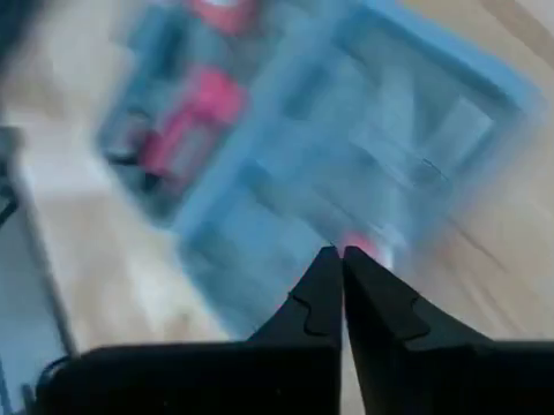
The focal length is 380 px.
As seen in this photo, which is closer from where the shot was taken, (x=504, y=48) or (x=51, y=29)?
(x=504, y=48)

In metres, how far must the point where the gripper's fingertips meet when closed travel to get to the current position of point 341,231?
0.103

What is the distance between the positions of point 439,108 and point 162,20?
21.9 cm

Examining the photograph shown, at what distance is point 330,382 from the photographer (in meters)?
0.036

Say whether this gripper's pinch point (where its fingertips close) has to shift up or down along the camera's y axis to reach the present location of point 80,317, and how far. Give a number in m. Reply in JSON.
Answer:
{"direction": "down", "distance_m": 0.078}

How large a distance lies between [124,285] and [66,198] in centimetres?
11.4

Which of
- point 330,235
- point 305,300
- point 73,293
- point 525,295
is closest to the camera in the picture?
point 305,300

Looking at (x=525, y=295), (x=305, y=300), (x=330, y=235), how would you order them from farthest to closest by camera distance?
1. (x=330, y=235)
2. (x=525, y=295)
3. (x=305, y=300)

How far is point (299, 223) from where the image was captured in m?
0.223

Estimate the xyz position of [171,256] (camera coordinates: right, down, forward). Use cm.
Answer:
(-7.8, 3.7, 28.7)

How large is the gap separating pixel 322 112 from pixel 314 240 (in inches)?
2.94

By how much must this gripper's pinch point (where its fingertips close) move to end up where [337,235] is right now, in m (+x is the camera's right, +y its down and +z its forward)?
(0.015, -0.002, 0.103)

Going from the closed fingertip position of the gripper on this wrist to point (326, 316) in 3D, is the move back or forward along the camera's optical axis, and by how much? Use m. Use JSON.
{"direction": "back", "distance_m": 0.041}

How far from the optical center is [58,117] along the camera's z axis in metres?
0.382

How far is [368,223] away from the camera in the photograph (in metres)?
0.202

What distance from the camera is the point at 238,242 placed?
0.243m

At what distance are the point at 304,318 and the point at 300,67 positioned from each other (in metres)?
0.190

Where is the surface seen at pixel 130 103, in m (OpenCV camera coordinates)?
(-0.116, -0.084, 0.311)

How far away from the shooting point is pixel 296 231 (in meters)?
0.225

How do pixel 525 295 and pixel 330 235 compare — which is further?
pixel 330 235

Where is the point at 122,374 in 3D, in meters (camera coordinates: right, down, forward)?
(-0.015, 0.016, 0.037)

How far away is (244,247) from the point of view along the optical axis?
0.242 metres

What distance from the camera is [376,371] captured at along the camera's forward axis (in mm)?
74

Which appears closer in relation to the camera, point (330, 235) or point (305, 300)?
point (305, 300)

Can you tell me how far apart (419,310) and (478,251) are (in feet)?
0.425

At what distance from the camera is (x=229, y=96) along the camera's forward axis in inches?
9.84

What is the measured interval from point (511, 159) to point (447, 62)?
0.061m
